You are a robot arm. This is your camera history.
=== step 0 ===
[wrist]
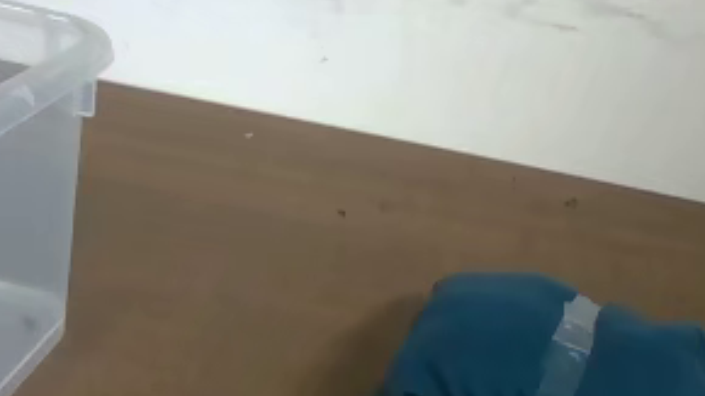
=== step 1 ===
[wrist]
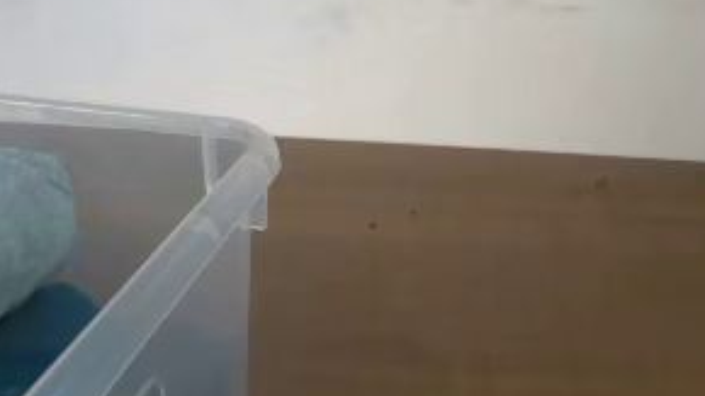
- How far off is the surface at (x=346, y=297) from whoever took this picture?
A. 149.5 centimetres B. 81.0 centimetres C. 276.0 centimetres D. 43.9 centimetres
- D
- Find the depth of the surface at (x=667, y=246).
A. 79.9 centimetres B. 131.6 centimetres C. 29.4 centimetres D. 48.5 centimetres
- D
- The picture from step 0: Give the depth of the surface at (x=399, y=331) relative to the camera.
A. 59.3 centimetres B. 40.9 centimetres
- B
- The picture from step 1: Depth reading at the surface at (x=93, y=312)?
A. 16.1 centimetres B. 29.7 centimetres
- B
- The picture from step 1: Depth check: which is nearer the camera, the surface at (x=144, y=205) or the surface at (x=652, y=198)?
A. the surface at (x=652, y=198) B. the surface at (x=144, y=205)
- B
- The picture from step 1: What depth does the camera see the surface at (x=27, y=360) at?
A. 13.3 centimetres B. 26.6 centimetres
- B
